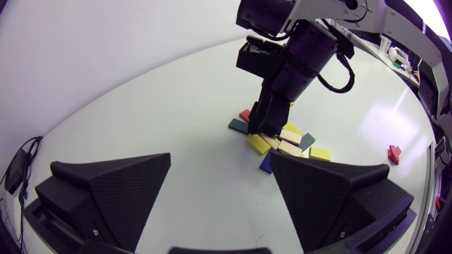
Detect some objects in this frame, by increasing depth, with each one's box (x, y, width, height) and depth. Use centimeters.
1. blue block: [260, 148, 20, 26]; 23.4 cm
2. yellow block: [309, 146, 22, 15]; 23.5 cm
3. beige wooden block: [278, 140, 24, 17]; 24.8 cm
4. blue block: [298, 133, 17, 18]; 25.6 cm
5. yellow block: [246, 134, 24, 21]; 26.1 cm
6. beige wooden block: [261, 134, 19, 16]; 26.3 cm
7. beige wooden block: [279, 129, 23, 16]; 26.3 cm
8. yellow block: [282, 122, 21, 13]; 28.3 cm
9. blue block: [228, 119, 21, 16]; 30.0 cm
10. red plastic object: [239, 109, 11, 13]; 31.5 cm

